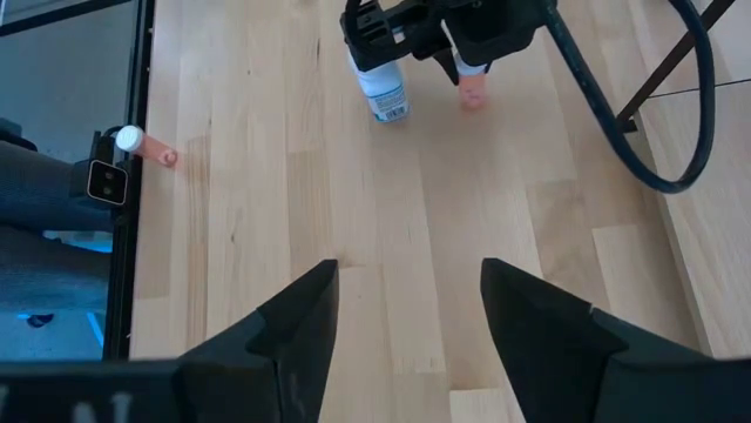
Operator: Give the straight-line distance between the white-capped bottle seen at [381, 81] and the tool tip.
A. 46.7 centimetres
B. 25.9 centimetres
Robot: B
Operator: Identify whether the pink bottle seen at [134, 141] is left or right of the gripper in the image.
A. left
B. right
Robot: A
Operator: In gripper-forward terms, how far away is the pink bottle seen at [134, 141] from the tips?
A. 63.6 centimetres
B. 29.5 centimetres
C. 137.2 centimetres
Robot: B
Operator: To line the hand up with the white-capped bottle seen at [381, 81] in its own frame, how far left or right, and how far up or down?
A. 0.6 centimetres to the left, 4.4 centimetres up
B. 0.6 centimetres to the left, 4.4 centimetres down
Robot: A
